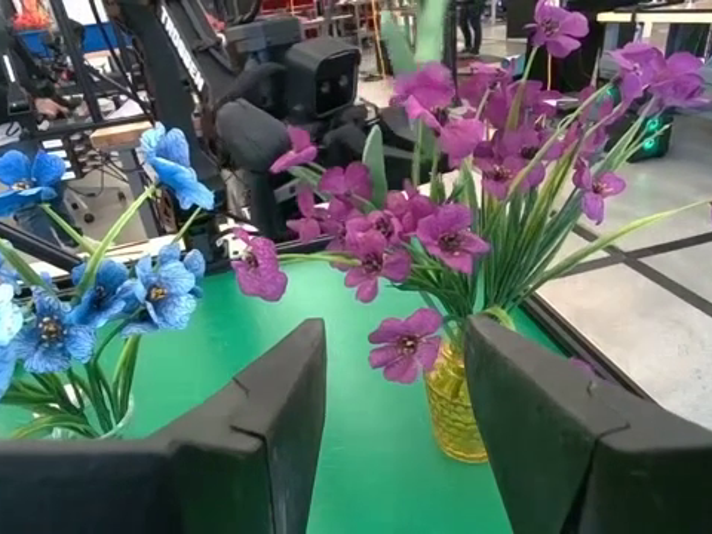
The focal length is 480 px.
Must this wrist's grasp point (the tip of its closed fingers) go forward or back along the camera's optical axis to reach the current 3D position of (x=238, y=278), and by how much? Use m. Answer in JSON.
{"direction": "forward", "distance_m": 0.103}

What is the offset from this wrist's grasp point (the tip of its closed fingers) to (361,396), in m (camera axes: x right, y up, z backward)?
(-0.003, -0.109, -0.358)

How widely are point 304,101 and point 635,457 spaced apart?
1.201ft

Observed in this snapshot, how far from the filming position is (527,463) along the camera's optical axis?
0.077 m

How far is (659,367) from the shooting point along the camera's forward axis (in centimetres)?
155.8

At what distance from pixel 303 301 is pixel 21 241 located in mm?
387

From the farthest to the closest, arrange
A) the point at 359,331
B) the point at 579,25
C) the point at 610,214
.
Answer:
the point at 610,214 > the point at 359,331 > the point at 579,25

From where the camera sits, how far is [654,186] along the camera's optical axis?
2.696 m

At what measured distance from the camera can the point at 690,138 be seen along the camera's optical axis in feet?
10.663

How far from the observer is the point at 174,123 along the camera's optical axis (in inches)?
23.45

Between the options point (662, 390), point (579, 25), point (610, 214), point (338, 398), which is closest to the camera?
point (579, 25)

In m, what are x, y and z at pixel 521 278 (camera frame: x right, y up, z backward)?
(0.093, -0.006, -0.272)

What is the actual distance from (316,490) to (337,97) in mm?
313

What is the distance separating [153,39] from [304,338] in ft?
1.920

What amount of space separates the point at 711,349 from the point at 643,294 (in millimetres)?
339

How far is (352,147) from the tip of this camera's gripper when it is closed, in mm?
248

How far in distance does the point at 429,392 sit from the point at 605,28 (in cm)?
387.7

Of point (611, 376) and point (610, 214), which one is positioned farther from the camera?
point (610, 214)

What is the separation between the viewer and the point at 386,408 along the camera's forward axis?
45.1 cm

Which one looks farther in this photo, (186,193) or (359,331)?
(359,331)

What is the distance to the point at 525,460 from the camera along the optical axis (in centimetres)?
7.7

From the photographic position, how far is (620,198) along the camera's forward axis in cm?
262.9

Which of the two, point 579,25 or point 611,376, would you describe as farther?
point 611,376

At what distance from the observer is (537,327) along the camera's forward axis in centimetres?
52.5

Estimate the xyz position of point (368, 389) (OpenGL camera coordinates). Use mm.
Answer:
(12, -120, -475)

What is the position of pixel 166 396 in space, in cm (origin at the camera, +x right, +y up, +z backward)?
(-19.8, -13.5, -49.4)

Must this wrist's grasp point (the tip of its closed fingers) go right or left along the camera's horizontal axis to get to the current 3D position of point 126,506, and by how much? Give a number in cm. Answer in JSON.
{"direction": "left", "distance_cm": 2.5}
